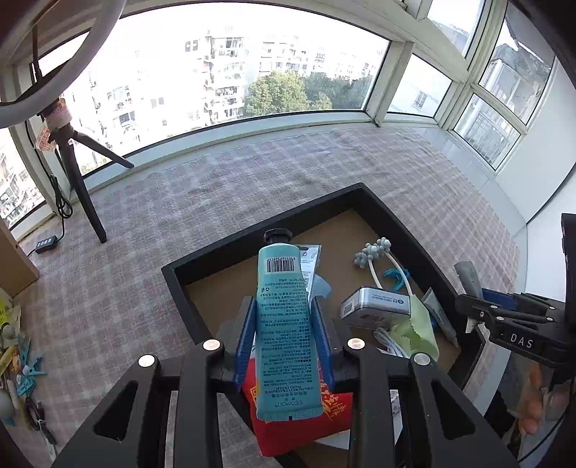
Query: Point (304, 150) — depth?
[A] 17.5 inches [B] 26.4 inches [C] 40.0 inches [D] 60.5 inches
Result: A
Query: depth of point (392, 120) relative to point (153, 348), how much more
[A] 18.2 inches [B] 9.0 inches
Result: A
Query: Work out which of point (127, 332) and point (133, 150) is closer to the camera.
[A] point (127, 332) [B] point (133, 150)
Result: A
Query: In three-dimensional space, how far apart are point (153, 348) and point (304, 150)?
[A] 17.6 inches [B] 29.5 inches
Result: A
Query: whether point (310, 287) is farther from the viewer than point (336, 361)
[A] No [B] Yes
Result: B
